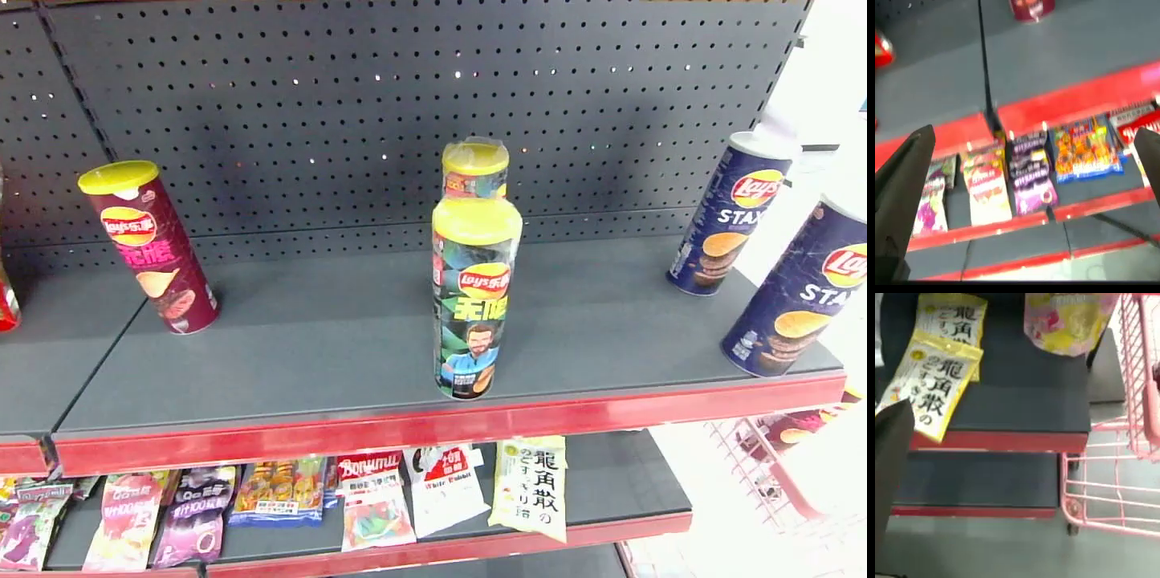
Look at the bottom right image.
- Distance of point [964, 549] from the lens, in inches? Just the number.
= 42.7
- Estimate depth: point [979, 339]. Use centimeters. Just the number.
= 72.5
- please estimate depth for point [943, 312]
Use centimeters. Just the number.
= 73.2
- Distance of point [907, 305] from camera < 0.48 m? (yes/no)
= no
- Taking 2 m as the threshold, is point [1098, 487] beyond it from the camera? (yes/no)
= no
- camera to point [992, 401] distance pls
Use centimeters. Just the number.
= 69.4
